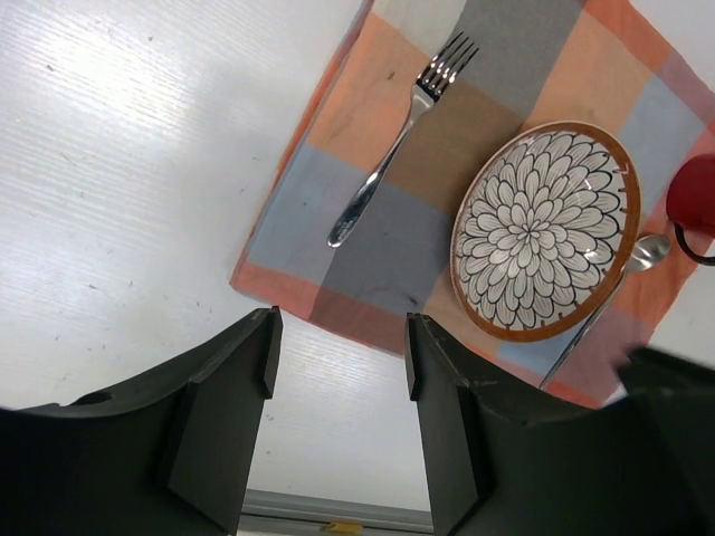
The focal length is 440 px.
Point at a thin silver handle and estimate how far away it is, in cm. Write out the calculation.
Location: (355, 207)
Edge pixels: (330, 246), (413, 123)
Size in the image = √((413 - 330)² + (246 - 123)²) = 148 px
Actual size ≈ 12.0 cm
Depth = focal length · actual size / size in the image = 440 · 12.0 / 148 = 35.7 cm
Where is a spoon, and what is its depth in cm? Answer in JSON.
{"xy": [651, 248], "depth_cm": 46.6}
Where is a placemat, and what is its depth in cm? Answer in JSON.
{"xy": [556, 60], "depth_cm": 37.3}
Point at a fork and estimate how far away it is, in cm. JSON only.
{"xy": [442, 69], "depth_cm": 34.3}
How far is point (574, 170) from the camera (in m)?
0.409
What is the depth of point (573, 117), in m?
0.398
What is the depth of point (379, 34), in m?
0.319
